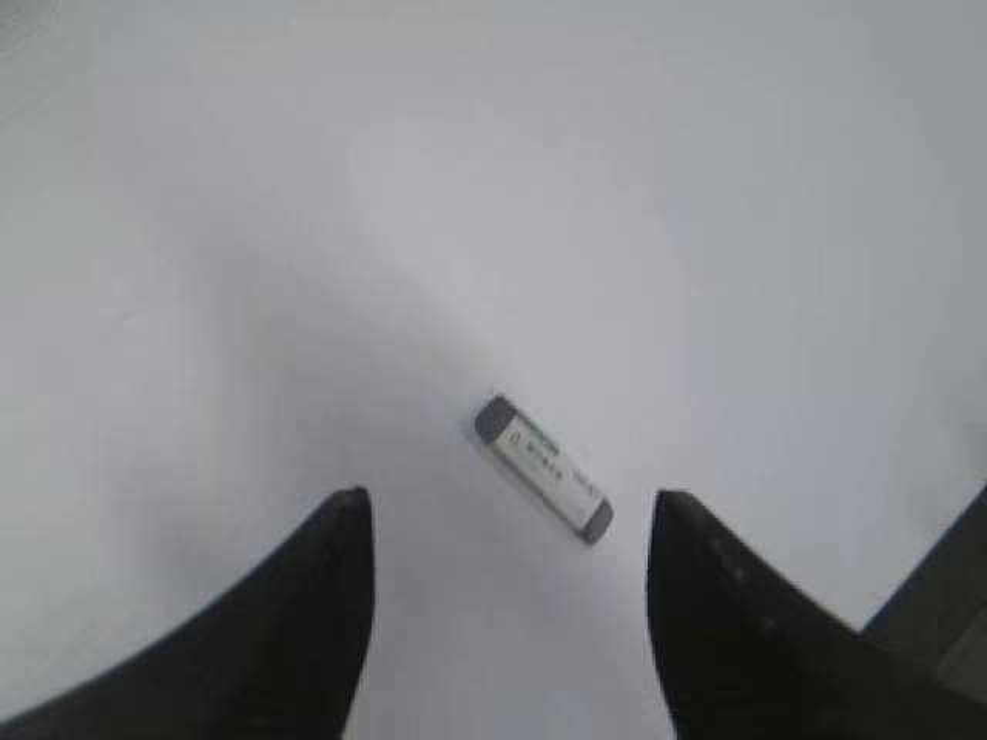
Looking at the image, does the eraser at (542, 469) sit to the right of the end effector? Yes.
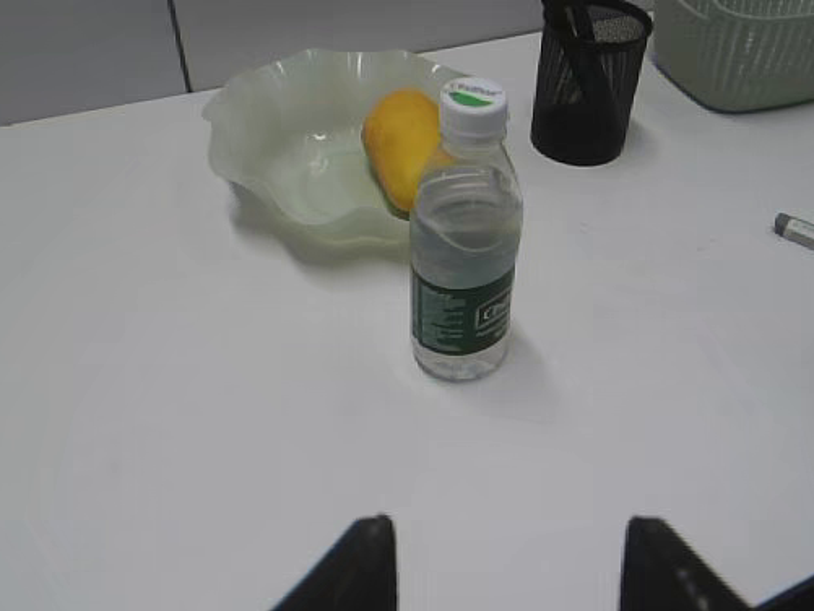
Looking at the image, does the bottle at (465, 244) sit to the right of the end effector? No.
